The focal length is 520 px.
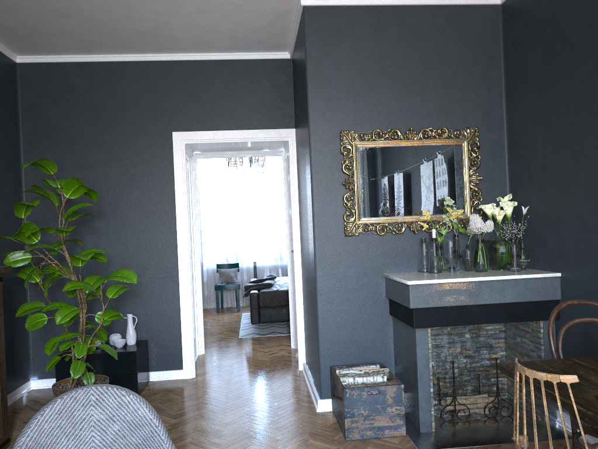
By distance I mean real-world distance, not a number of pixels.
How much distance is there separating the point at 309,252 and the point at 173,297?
1510 mm

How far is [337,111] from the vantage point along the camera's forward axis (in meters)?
3.79

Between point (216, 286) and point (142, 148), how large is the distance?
169 inches

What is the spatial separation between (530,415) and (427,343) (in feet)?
3.06

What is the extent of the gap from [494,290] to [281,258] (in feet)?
20.7

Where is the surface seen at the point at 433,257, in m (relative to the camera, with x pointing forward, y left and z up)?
(3.65, -0.94, -0.17)

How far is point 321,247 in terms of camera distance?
12.4 feet

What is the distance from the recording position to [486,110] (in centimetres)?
389

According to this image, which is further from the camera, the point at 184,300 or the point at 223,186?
the point at 223,186

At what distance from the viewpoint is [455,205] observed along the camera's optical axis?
12.4 ft

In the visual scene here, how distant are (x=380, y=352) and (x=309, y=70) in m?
2.13

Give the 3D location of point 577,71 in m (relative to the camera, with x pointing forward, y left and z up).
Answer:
(3.04, -1.63, 0.95)

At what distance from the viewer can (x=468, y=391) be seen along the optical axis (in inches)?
151

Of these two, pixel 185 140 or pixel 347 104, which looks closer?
pixel 347 104

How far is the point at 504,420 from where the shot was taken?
3411mm

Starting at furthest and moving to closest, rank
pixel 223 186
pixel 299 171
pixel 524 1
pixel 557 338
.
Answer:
pixel 223 186, pixel 299 171, pixel 524 1, pixel 557 338

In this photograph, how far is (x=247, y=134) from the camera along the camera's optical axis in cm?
483

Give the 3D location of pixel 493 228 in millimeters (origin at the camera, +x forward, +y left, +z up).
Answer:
(3676, -1383, 32)

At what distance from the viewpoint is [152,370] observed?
4.78 metres

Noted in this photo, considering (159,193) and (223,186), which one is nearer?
(159,193)

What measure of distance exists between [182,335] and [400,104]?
2799 mm

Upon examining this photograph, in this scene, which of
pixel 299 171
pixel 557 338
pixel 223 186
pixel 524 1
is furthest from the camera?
pixel 223 186

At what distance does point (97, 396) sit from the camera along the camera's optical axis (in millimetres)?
1756
